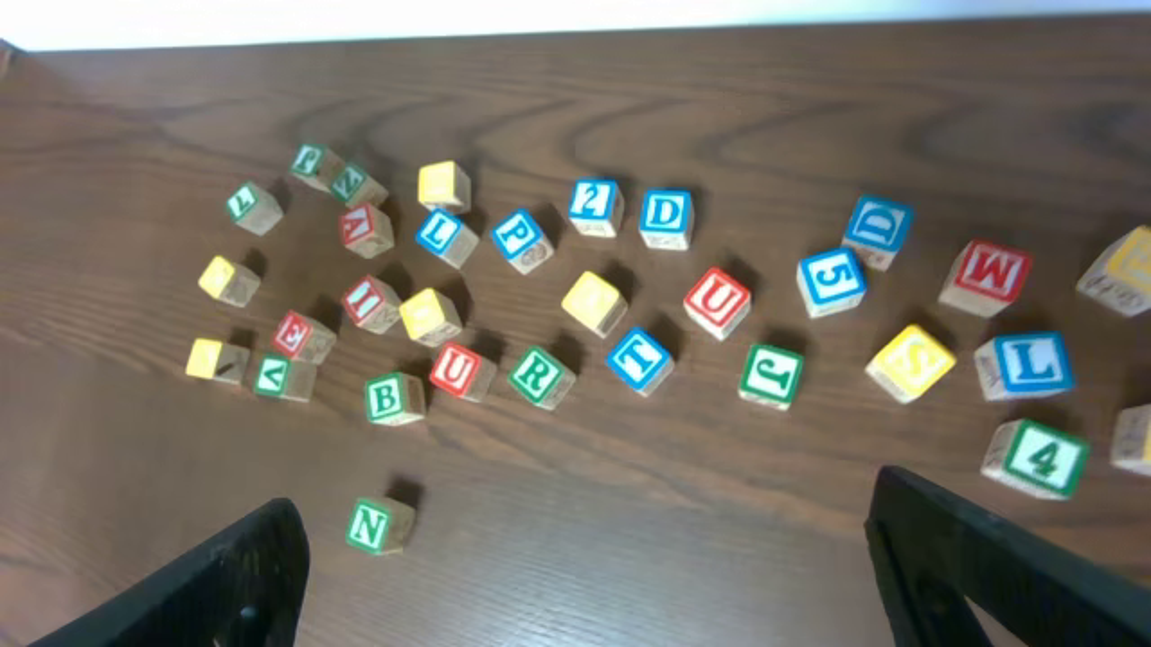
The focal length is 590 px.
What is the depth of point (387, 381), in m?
0.415
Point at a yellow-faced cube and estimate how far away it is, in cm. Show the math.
Pixel: (912, 360)
Opposite edges: (886, 389), (934, 340)
Size in the image = √((934 - 886)² + (389 - 340)²) = 69 px
Physical size ≈ 3.6 cm
Distance = focal length · physical size / size in the image = 590 · 3.6 / 69 = 30.8 cm
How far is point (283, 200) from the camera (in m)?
0.535
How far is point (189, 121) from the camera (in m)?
0.609
